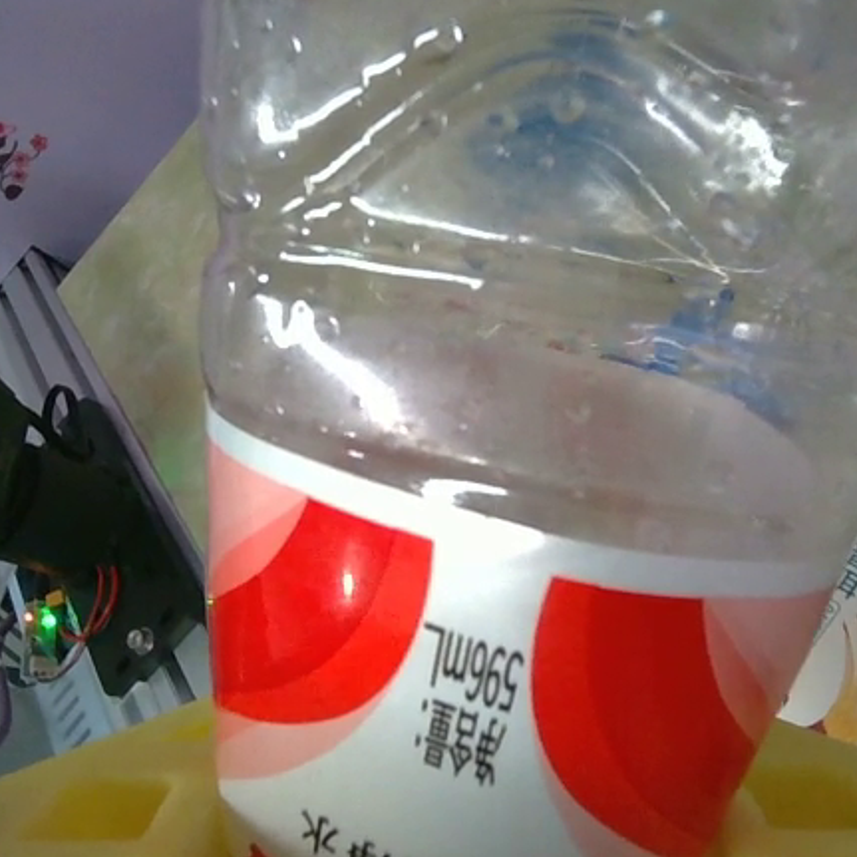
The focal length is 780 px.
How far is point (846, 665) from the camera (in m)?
0.186
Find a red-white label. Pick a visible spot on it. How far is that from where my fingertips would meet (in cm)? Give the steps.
Where the fingertips would meet: pixel (451, 728), depth ≈ 9.3 cm
Red-white label: pixel (478, 706), depth ≈ 5.2 cm
Forward = object depth - fingertip depth = 5.2 - 9.3 = -4.1 cm
Right of the fingertips ≈ 0.1 cm
Down from the fingertips ≈ -1.7 cm
Distance = √(forward² + right² + down²) = √((-4.1)² + 0.1² + (-1.7)²) = 4.4 cm
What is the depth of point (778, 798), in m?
0.069
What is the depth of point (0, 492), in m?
0.355
